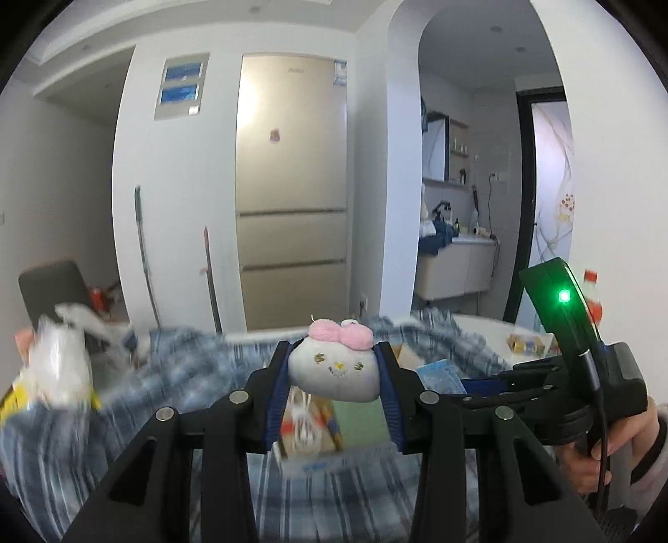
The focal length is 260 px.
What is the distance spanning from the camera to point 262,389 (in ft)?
0.268

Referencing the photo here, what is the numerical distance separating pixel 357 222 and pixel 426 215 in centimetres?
48.7

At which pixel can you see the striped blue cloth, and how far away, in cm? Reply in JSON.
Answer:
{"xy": [167, 376], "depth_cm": 33.3}

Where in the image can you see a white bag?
[59, 364]

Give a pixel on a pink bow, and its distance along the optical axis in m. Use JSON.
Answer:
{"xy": [356, 338], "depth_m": 0.116}

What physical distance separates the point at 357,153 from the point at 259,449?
180.9 cm

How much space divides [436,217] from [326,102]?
4.298 ft

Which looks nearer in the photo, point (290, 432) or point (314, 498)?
point (314, 498)

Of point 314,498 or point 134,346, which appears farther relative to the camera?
point 134,346

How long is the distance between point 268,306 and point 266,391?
1177mm

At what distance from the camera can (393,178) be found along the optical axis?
4.299ft

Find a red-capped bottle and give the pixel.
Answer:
(591, 293)

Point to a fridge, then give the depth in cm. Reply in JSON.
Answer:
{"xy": [292, 209], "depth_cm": 112.5}

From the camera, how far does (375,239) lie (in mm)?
1518

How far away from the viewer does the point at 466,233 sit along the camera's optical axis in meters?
1.986

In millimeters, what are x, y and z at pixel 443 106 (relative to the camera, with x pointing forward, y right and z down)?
(1679, 938, -1503)

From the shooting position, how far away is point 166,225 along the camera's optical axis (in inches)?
53.50

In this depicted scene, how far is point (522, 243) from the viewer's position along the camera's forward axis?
64.75 inches

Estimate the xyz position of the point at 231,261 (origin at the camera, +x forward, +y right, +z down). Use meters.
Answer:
(1.399, -0.588, -0.117)

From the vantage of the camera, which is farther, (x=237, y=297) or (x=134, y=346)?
(x=237, y=297)

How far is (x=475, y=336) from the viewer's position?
0.462m

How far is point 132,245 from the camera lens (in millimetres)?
1303
